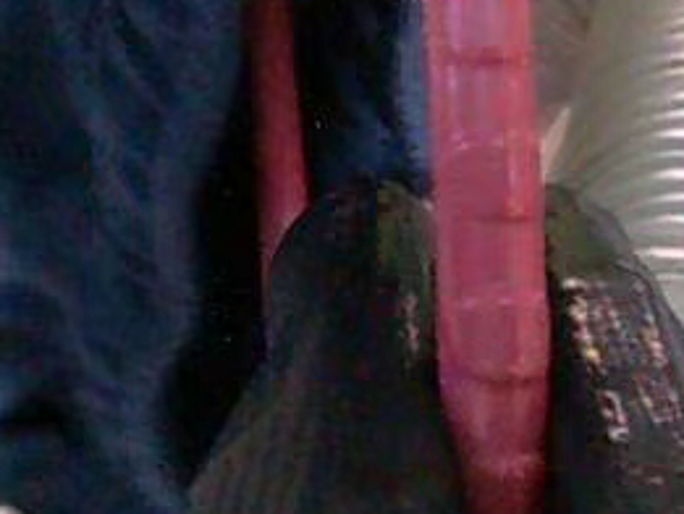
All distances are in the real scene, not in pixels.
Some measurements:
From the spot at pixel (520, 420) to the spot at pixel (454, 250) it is 1.1 cm.
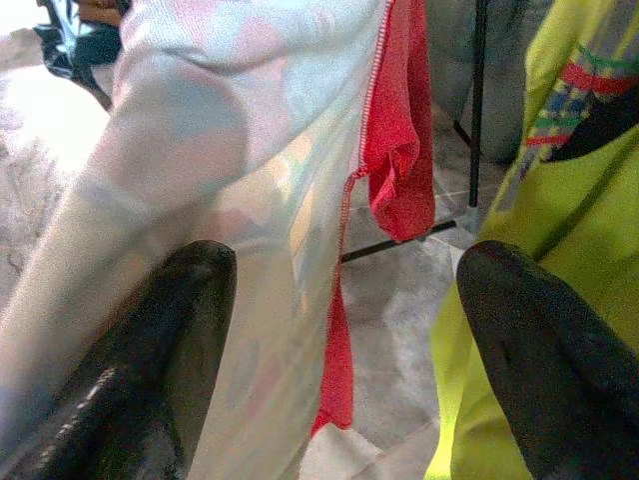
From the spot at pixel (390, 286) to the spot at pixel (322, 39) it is 77.1 cm.
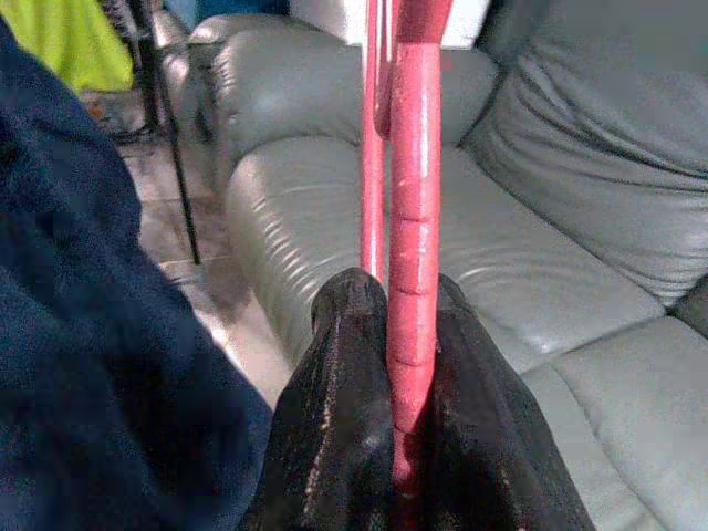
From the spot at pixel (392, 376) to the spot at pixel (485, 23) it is 109.9 cm.
